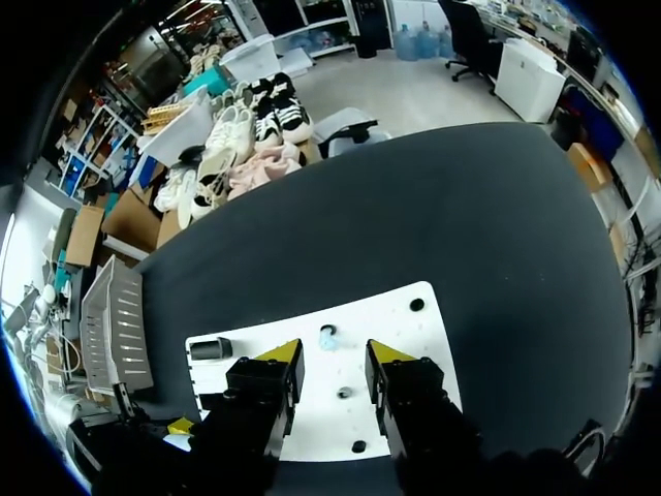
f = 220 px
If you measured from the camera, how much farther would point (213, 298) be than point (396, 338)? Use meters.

~0.066m

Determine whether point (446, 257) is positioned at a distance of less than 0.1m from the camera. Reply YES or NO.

NO

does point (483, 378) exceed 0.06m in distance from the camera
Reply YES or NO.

YES

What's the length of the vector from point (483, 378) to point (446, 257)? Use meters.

~0.128m

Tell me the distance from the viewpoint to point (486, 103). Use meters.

~1.167m

